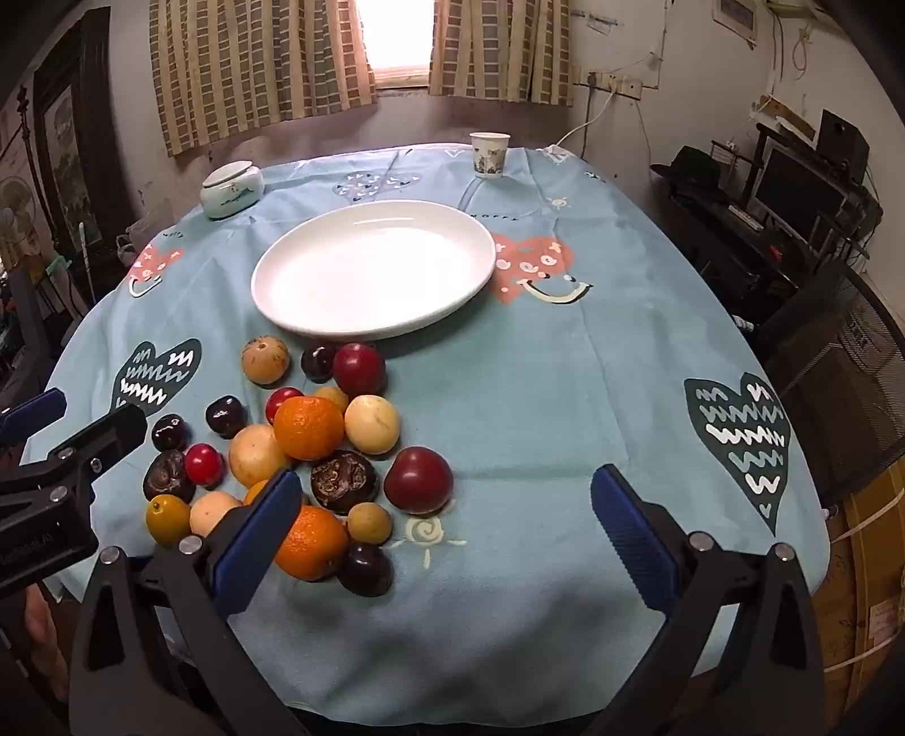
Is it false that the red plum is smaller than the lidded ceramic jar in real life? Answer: No.
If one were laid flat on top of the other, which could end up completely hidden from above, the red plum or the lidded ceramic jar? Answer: The red plum.
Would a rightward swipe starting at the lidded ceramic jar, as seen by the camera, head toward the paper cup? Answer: Yes.
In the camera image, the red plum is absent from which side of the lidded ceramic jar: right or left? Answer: Left.
